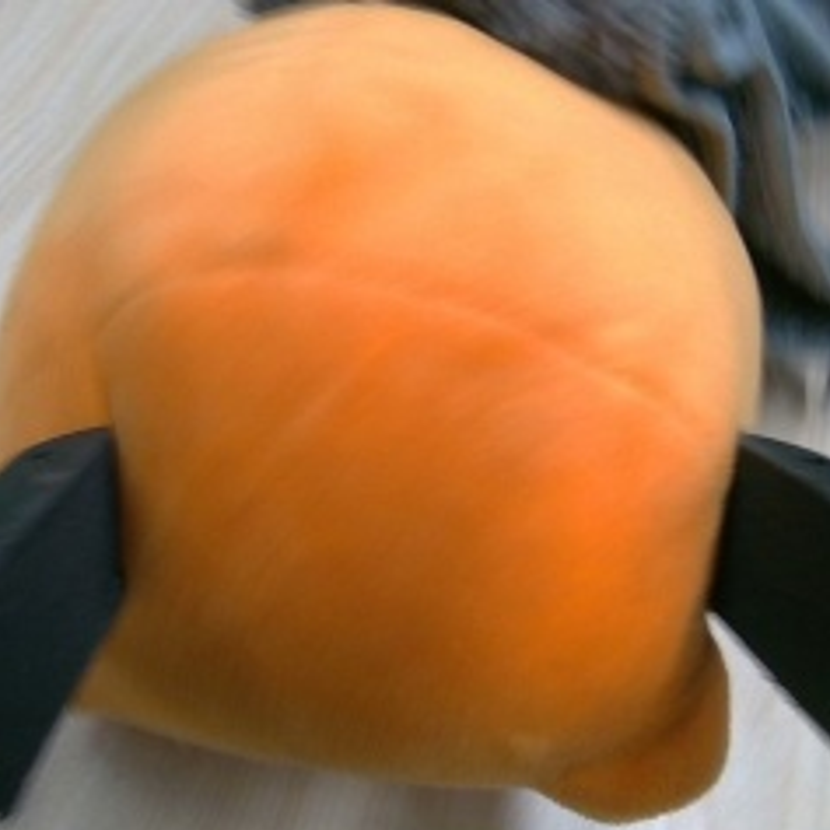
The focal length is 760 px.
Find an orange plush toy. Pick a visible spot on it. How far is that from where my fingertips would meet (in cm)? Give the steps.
Where the fingertips would meet: at (411, 471), depth ≈ 11.4 cm
Orange plush toy: at (390, 306), depth ≈ 8.1 cm
Forward = object depth - fingertip depth = 8.1 - 11.4 = -3.3 cm
Right of the fingertips ≈ -0.5 cm
Down from the fingertips ≈ -2.0 cm
Straight-line distance = sqrt(forward^2 + right^2 + down^2) = sqrt((-3.3)^2 + (-0.5)^2 + (-2.0)^2) = 3.9 cm
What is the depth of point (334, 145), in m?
0.09
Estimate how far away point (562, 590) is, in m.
0.08
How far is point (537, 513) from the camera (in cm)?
7.9
